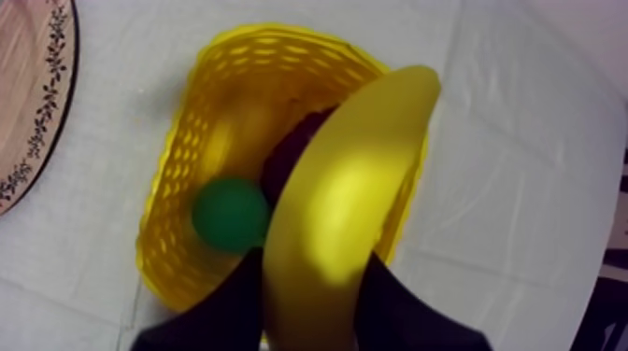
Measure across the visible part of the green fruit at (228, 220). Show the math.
True size ~ 5.6 cm
Edge pixels: (222, 249), (239, 179)
Apparent size = sqrt((239 - 222)**2 + (249 - 179)**2) = 72 px
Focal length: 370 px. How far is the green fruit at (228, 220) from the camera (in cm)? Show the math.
Distance from the camera = focal length * true size / apparent size = 370 * 5.6 / 72 = 28.8 cm
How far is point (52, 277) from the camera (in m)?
0.28
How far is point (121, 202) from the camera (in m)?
0.29
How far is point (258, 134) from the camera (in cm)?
32.3
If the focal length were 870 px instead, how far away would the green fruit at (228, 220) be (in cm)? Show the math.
Distance from the camera = focal length * true size / apparent size = 870 * 5.6 / 72 = 67.7 cm
